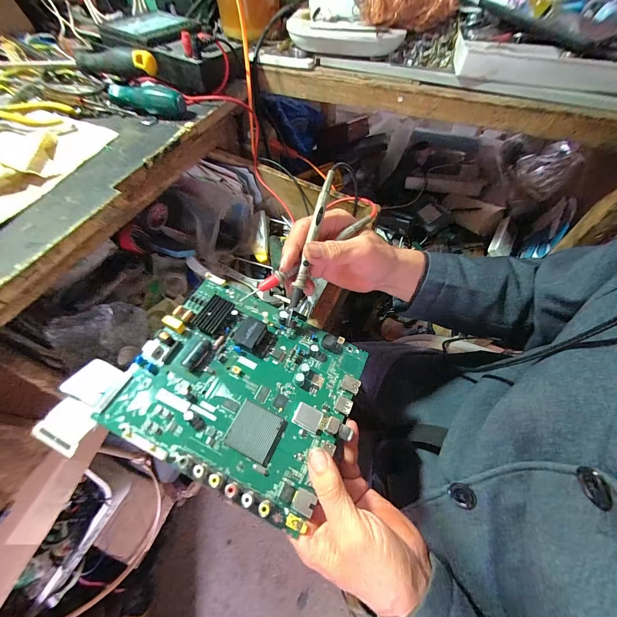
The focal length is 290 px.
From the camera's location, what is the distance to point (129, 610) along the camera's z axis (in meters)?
0.691

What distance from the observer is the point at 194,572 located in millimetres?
776

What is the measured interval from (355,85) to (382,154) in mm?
435

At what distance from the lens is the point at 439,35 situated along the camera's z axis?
40.4cm

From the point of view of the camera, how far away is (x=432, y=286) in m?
0.326

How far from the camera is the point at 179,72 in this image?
14.37 inches

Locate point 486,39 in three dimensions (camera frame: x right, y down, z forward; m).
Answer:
(0.225, -0.340, 0.362)

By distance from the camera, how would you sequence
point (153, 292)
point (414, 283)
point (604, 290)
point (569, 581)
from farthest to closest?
point (153, 292) → point (414, 283) → point (604, 290) → point (569, 581)

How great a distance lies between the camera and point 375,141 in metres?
0.801

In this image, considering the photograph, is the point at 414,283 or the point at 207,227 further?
the point at 207,227

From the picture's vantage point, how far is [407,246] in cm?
73.3

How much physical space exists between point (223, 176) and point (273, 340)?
0.972 feet

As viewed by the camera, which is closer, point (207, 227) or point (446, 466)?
point (446, 466)

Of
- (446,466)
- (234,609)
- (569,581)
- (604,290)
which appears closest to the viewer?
(569,581)

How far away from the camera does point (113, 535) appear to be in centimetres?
64.0

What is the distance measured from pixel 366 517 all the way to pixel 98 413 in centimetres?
23.3

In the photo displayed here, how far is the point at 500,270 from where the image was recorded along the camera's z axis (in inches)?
13.34

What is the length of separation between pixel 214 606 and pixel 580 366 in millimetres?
999

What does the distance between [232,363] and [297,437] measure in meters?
0.091

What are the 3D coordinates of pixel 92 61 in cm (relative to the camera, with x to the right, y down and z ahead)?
(-25.9, -29.6, 34.3)

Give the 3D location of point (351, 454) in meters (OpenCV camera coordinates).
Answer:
(0.039, 0.133, 0.262)

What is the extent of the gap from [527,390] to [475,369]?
0.173m

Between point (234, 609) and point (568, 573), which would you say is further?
point (234, 609)
